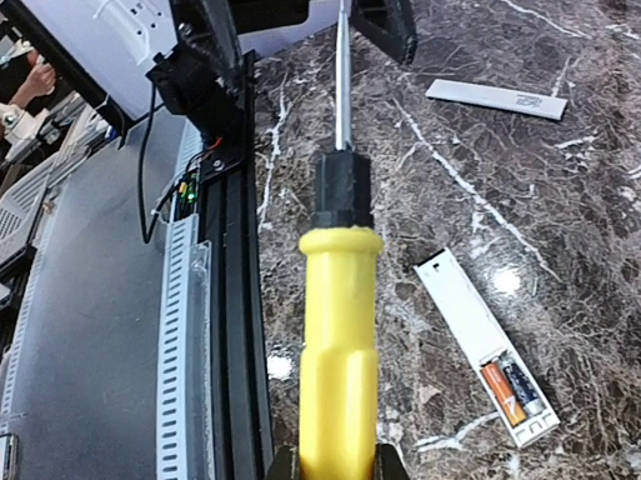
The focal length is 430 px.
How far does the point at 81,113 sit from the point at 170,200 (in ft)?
2.31

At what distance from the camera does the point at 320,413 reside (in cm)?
8.2

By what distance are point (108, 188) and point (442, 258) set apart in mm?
585

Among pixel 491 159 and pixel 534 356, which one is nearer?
pixel 534 356

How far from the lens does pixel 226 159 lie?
0.52 meters

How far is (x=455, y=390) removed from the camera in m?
0.27

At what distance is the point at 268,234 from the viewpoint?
1.412 feet

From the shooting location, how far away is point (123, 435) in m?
0.37

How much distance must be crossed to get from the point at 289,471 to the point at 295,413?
25.1 centimetres

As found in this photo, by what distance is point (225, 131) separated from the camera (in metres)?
0.55

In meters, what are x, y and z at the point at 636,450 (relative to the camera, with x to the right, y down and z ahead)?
(0.193, 0.129, 0.191)

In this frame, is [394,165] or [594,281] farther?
[394,165]

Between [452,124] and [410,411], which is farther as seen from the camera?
[452,124]

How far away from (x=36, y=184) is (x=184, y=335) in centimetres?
82.7

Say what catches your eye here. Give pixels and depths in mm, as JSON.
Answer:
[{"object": "screwdriver", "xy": [337, 320], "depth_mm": 86}, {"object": "cover", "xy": [496, 98], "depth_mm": 388}]

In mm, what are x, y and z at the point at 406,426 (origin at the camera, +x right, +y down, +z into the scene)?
(58, 128, 271)

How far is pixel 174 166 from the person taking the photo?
59.1cm

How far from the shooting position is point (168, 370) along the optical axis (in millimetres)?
390
